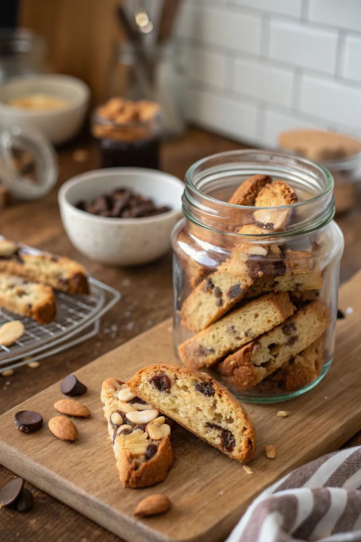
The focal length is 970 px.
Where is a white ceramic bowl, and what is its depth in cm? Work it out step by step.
Pixel: (121, 230)
Edges: (62, 218), (180, 213)
Apparent size = √((180 - 62)² + (218 - 213)²) = 118 px
True size ≈ 10.3 cm
Distance = focal length · true size / apparent size = 970 · 10.3 / 118 = 84.7 cm
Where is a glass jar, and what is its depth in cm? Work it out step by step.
Pixel: (254, 271)
Edges: (252, 150), (261, 401)
Apparent size = √((261 - 252)² + (401 - 150)²) = 251 px
True size ≈ 16.9 cm
Distance = focal length · true size / apparent size = 970 · 16.9 / 251 = 65.3 cm
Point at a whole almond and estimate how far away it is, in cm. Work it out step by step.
Pixel: (72, 408)
Edges: (55, 403), (90, 413)
Apparent size = √((90 - 55)² + (413 - 403)²) = 36 px
True size ≈ 2.4 cm
Distance = focal length · true size / apparent size = 970 · 2.4 / 36 = 64.7 cm
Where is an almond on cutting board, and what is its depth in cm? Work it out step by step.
Pixel: (152, 505)
Edges: (133, 512), (169, 500)
Apparent size = √((169 - 133)² + (512 - 500)²) = 38 px
True size ≈ 2.2 cm
Distance = focal length · true size / apparent size = 970 · 2.2 / 38 = 56.2 cm
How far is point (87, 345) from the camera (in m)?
0.746
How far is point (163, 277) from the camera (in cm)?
85.3
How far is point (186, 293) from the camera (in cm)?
68.3
